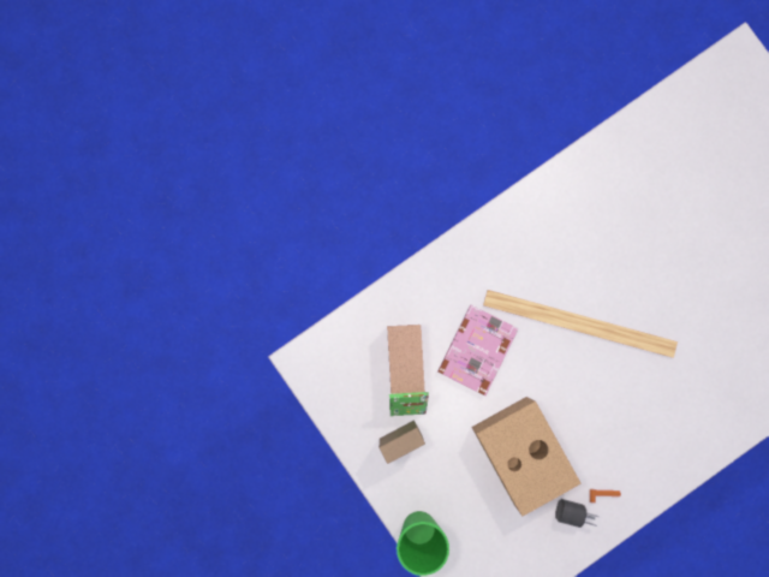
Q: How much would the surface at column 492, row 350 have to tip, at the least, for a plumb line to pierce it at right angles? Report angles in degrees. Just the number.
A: 0
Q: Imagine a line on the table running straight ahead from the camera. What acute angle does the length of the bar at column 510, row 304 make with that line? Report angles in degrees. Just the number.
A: 79
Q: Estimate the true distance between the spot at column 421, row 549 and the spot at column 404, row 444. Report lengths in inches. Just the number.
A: 6.5
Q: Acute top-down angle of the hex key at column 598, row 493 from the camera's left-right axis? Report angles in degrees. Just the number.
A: 2
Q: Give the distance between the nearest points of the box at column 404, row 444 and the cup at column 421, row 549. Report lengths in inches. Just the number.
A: 3.2
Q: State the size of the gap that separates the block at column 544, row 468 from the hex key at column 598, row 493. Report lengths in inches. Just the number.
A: 1.3
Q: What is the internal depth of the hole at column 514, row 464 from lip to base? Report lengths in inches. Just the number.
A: 1.0
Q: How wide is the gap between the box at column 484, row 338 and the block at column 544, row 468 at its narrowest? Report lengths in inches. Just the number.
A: 1.2
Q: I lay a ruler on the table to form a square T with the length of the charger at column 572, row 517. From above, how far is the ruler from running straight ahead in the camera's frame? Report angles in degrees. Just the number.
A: 15
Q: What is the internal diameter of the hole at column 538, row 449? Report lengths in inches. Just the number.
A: 1.1
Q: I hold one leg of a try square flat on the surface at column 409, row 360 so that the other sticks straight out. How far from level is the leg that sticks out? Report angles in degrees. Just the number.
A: 90
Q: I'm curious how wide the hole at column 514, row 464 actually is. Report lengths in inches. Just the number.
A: 0.8
